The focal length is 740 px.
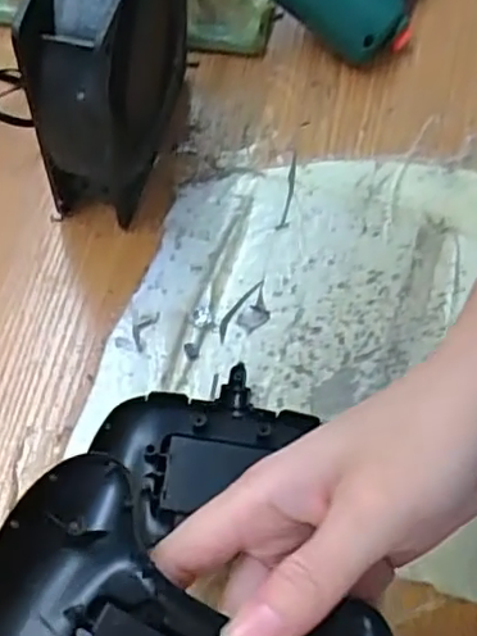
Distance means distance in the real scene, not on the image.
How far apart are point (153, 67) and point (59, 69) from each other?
10.1cm

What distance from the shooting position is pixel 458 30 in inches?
19.28

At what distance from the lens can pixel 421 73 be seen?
1.538 feet

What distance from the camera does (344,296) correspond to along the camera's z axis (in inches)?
15.33

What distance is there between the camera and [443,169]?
433 millimetres

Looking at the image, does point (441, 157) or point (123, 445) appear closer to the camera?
point (123, 445)

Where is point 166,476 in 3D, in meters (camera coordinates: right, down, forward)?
(-0.032, 0.069, 0.314)

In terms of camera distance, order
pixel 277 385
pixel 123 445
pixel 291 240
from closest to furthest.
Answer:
pixel 123 445
pixel 277 385
pixel 291 240

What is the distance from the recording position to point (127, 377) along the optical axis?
35.7 cm

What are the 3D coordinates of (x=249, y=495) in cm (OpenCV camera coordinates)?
(0.3, 5.4, 22.1)

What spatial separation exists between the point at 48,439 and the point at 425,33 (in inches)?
13.08

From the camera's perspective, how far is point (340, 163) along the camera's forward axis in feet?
1.42

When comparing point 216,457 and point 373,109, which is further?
point 373,109

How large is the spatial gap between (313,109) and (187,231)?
4.40 inches

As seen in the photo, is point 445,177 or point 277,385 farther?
point 445,177

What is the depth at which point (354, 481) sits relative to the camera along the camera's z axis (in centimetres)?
21.1

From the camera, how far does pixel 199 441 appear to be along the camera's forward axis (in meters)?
0.33

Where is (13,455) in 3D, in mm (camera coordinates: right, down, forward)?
(-106, 65, 335)

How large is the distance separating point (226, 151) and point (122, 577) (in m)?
0.28

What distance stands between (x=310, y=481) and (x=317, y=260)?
0.641ft

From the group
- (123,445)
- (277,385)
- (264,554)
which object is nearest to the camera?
(264,554)

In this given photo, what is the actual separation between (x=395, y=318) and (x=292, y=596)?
20.5 cm

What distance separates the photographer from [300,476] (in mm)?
220
